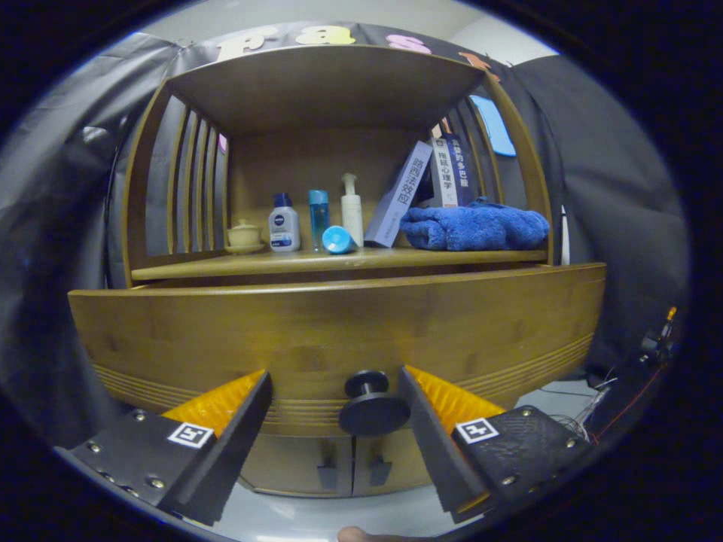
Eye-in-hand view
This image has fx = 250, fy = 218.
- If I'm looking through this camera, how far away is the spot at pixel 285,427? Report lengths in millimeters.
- 142 mm
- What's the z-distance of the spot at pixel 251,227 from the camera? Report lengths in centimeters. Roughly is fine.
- 46 cm
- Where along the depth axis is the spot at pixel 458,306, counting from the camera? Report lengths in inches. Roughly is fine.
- 6 in
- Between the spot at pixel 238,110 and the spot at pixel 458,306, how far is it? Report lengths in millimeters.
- 578 mm
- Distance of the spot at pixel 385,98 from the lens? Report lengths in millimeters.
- 404 mm
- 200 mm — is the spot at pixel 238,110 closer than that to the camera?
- No
